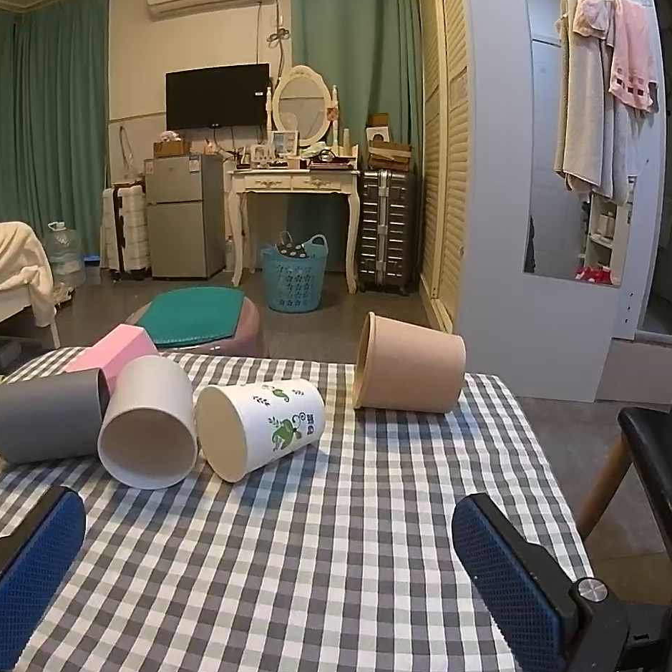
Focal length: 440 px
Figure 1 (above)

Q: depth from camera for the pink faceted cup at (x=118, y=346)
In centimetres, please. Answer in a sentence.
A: It's roughly 42.2 cm from the lens.
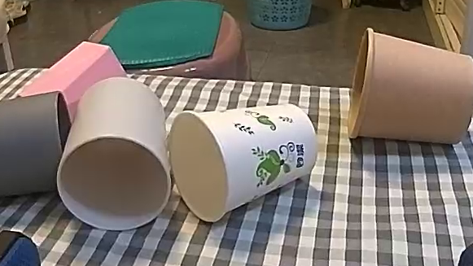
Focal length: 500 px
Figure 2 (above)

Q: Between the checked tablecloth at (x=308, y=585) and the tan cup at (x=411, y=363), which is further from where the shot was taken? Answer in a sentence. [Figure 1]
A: The farther one is the tan cup.
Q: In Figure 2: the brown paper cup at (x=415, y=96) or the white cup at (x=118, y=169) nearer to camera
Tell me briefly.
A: The white cup, it seems.
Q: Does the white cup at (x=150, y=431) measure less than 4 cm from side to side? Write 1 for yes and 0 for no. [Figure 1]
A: 0
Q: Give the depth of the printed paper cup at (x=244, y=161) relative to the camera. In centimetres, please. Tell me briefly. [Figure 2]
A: 29.5 cm from the camera.
